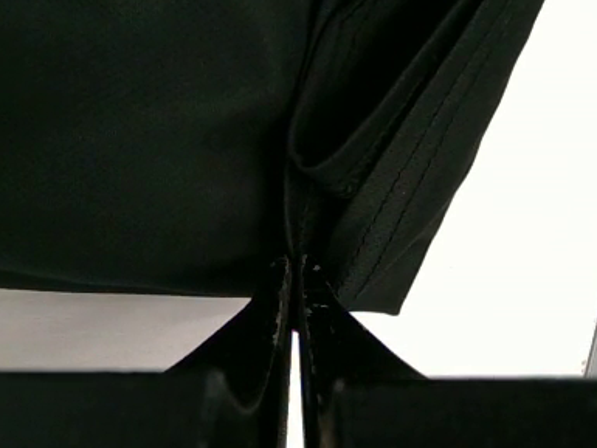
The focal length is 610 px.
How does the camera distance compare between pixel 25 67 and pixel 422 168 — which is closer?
pixel 25 67

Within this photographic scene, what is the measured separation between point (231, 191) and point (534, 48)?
100mm

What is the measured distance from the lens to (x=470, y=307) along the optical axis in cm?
20.0

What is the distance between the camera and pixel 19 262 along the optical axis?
0.449 ft

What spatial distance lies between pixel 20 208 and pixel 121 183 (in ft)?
0.072

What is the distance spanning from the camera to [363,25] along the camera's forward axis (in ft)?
0.483

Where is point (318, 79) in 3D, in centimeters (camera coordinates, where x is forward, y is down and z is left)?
(14.8, -3.6, -0.5)

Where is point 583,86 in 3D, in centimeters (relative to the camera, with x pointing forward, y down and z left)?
(18.9, -4.4, -9.0)

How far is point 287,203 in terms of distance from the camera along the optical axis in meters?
0.156

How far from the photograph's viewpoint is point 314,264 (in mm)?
143

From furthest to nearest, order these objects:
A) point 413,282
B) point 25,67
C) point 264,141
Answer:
point 413,282, point 264,141, point 25,67

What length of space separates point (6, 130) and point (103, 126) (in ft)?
0.063

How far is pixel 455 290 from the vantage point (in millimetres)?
194

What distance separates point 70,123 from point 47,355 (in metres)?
0.061

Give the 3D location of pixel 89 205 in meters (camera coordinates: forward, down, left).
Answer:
(0.137, -0.004, 0.047)

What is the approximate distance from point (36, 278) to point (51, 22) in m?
0.058

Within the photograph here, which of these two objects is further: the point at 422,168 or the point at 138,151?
the point at 422,168

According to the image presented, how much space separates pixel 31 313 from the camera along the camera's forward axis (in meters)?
0.148

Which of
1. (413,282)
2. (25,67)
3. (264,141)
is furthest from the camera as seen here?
(413,282)

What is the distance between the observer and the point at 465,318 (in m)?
0.200

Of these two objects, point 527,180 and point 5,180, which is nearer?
point 5,180

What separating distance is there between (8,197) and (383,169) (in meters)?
0.091

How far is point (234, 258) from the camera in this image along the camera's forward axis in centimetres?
15.9
